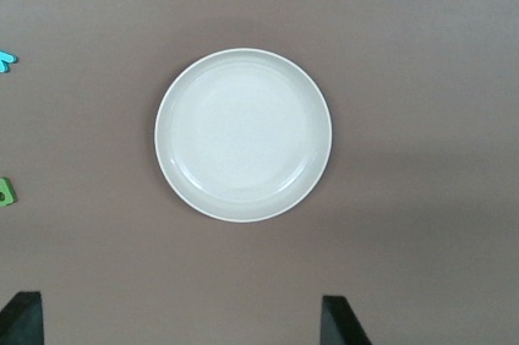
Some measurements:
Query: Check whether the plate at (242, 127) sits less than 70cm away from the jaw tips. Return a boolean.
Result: true
